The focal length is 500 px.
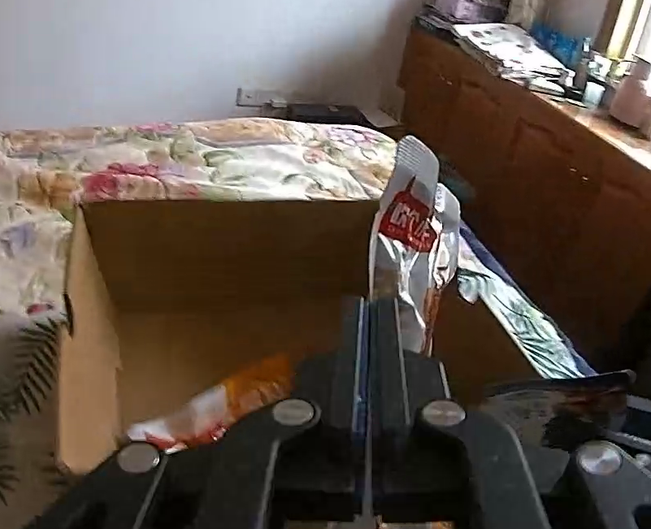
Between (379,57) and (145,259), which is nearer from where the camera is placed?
(145,259)

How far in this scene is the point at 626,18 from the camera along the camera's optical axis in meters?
1.502

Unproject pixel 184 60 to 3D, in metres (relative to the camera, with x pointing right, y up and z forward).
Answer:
(-0.599, 0.813, 1.873)

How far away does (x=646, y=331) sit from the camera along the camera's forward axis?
4.447 ft

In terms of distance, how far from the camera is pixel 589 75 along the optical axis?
1558 millimetres

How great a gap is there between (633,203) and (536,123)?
1.530 ft

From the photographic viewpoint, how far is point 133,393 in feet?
1.271

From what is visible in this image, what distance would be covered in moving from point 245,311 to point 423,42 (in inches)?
75.19

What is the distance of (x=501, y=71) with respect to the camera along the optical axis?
5.235 feet

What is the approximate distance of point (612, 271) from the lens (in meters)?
1.339

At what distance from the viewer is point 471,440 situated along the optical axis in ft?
0.243

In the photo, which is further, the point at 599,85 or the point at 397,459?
the point at 599,85

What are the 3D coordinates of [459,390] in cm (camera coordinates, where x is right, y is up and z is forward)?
(11.1, -11.0, 40.7)

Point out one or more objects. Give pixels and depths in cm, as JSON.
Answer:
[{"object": "wooden counter", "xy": [624, 165], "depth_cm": 122.7}, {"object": "silver chicken-foot snack packet", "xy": [410, 246], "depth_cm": 14.1}, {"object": "open cardboard box", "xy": [88, 336], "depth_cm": 32.9}, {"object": "floral quilt", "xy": [185, 157], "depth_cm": 118.3}, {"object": "orange packet", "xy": [226, 401], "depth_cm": 38.0}]

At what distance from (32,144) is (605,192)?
160.4 centimetres

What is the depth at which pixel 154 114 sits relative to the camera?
78.29 inches

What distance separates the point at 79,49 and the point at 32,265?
1.287 m

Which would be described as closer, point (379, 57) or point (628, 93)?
point (628, 93)
